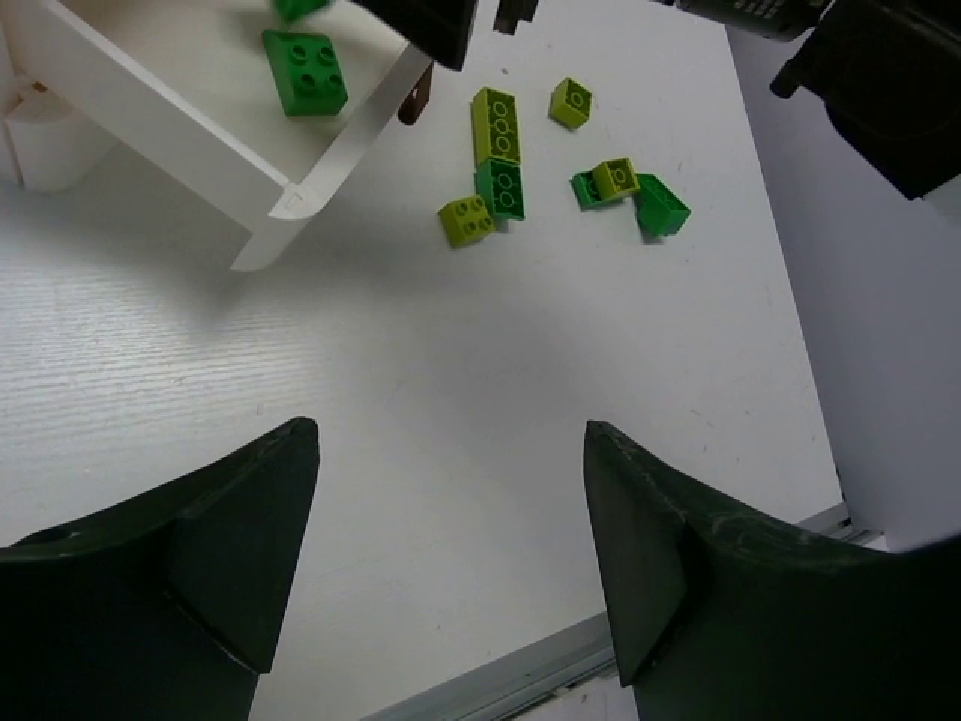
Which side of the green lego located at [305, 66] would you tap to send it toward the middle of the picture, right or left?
left
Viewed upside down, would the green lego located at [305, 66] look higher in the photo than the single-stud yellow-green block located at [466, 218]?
no
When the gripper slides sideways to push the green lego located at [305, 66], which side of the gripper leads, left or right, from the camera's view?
left
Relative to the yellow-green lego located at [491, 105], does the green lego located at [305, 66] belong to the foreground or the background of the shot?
the foreground
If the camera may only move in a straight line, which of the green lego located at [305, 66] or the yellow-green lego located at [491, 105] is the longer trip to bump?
the yellow-green lego
